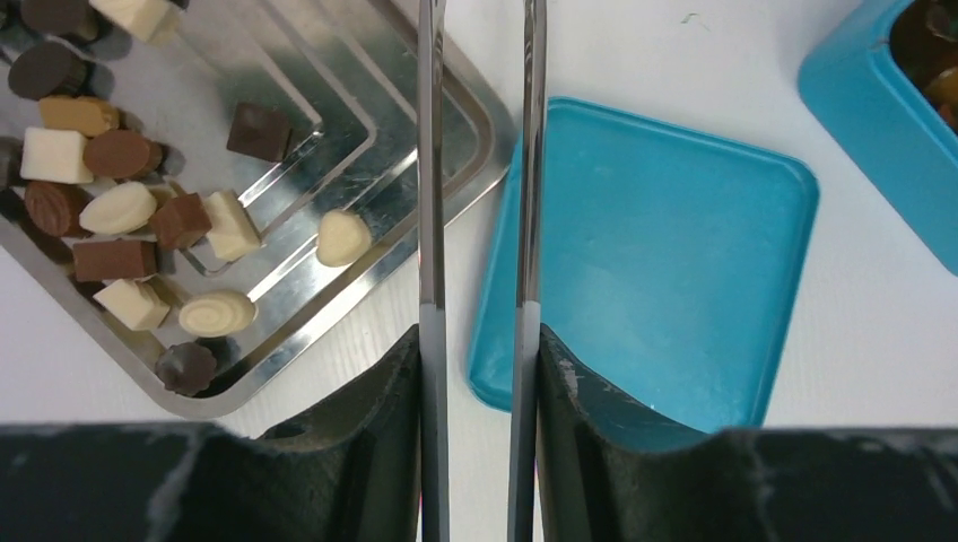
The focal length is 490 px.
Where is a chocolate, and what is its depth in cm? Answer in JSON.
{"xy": [107, 260], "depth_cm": 25.8}
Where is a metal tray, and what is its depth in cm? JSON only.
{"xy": [314, 57], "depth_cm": 27.7}
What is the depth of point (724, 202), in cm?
29.5
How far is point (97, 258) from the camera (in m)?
0.258
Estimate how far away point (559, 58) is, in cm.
28.7
